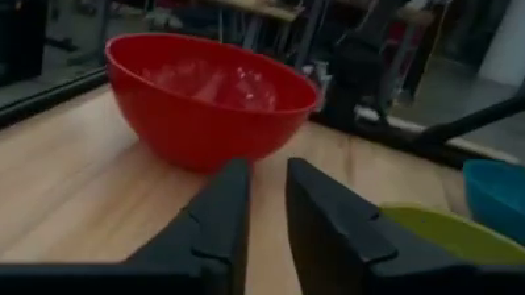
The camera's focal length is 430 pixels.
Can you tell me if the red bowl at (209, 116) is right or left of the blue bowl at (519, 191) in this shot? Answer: left
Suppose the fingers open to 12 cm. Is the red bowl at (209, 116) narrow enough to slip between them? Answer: nope
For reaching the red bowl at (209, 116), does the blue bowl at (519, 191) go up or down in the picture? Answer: up
